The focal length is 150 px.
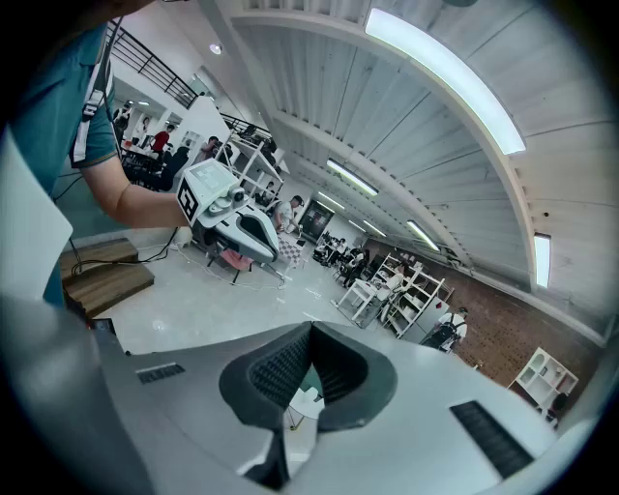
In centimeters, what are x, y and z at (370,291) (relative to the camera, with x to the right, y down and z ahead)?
(152.2, 111.0, 346.6)

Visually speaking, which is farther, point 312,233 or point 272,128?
point 312,233

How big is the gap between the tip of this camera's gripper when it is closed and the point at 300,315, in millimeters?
2831

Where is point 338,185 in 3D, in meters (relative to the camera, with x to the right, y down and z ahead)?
(1.041, -2.422, 5.303)

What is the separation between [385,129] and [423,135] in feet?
1.898

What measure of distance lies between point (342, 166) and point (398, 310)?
4.956m

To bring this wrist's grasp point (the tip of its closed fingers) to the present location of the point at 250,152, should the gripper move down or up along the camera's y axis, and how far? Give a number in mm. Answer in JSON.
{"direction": "up", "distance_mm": 1923}

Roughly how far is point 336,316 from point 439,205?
11.325 feet

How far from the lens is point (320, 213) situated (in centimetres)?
672.2

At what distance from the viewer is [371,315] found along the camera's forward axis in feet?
10.550

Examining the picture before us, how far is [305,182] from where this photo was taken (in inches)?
245.17

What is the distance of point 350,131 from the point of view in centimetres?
220.1

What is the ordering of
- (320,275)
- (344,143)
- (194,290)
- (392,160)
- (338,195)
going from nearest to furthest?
(194,290)
(392,160)
(344,143)
(320,275)
(338,195)

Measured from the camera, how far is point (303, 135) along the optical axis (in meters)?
3.184

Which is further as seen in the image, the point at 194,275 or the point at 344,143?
the point at 344,143

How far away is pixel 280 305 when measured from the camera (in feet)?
8.535

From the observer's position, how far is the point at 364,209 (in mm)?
6265

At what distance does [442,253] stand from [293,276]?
497.2 cm

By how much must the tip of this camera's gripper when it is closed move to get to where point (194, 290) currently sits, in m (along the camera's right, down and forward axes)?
(-1.676, 0.566, 1.632)

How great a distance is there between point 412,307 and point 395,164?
4564 millimetres

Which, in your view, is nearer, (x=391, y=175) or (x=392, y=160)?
(x=392, y=160)

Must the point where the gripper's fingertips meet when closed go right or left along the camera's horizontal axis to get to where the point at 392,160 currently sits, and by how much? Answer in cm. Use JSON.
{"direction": "right", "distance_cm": 153.9}

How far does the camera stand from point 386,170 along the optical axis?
2.733m

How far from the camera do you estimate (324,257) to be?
274.26 inches

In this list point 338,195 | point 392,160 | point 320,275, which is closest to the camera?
point 392,160

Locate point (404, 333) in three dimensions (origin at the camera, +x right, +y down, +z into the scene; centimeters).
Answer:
(289.0, 263.1, 365.7)

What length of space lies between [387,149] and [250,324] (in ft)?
11.786
